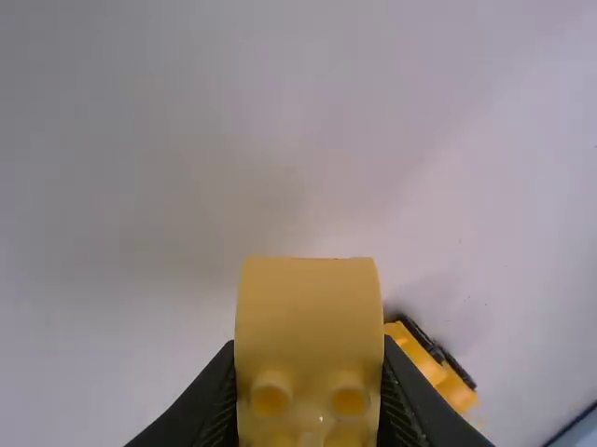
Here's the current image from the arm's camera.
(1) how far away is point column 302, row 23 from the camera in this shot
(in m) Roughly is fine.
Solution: 0.09 m
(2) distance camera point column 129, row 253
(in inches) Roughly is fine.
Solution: 4 in
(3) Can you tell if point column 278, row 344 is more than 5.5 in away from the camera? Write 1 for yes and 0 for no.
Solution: 0
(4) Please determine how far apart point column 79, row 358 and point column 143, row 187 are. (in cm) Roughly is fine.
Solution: 7 cm
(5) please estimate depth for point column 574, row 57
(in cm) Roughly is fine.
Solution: 13 cm
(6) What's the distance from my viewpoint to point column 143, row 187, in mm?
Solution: 100 mm
